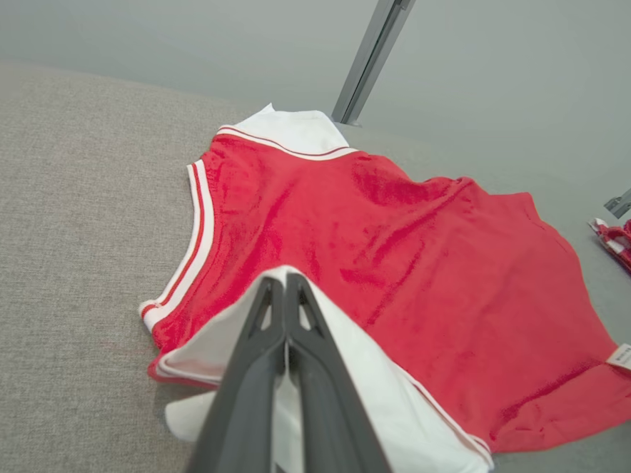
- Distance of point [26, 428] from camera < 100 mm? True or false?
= False.
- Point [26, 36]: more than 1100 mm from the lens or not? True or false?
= False.
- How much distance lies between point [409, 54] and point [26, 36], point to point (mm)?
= 700
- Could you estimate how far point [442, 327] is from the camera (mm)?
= 267
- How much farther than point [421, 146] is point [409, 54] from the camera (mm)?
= 214
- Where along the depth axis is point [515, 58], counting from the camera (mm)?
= 778
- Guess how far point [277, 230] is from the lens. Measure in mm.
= 273
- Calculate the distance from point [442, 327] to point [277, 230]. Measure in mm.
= 148
